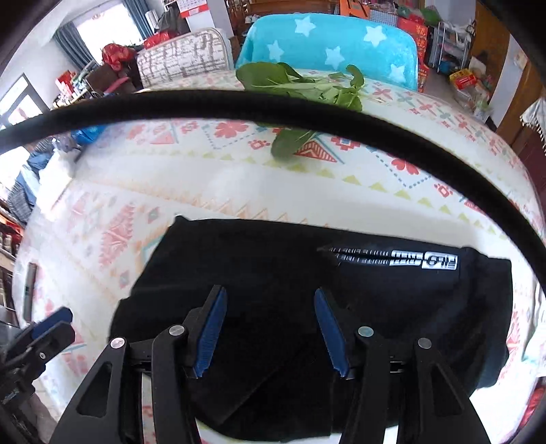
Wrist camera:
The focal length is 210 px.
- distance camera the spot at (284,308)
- Roughly 0.150 metres.
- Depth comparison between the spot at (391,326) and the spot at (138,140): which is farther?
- The spot at (138,140).
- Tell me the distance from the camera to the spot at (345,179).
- Roughly 0.211 metres.
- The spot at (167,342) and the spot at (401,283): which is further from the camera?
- The spot at (401,283).
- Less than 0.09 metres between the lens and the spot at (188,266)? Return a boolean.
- False
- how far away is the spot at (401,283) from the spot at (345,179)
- Roughly 0.123 metres.
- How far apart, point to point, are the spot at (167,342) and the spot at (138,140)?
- Roughly 0.404 metres.
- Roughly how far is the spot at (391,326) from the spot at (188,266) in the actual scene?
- Roughly 0.181 metres.
